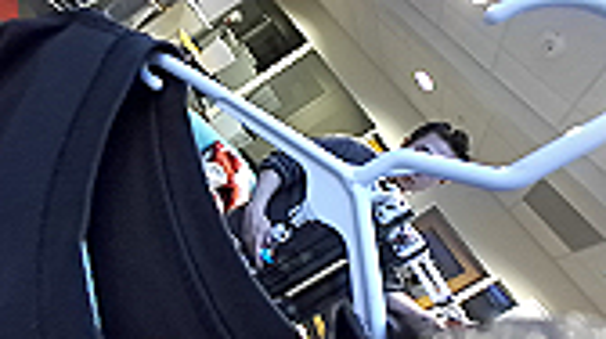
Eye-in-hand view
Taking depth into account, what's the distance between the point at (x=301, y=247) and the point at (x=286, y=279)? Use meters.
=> Looks like 0.115 meters.
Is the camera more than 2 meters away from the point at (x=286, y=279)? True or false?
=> False
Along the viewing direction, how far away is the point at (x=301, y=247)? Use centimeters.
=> Somewhere near 93.6 centimeters.
